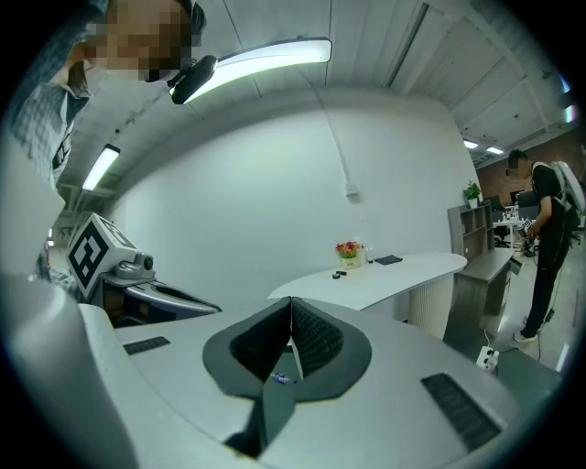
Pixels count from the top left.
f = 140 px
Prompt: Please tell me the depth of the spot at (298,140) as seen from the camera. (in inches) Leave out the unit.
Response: 41.3

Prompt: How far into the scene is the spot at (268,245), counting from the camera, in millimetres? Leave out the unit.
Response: 1076

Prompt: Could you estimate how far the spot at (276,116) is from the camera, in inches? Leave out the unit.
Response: 42.1

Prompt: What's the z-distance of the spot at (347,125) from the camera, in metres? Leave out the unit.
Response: 1.000

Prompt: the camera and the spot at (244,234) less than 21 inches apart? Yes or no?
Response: No

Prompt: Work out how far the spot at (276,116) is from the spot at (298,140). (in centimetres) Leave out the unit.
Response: 36.8

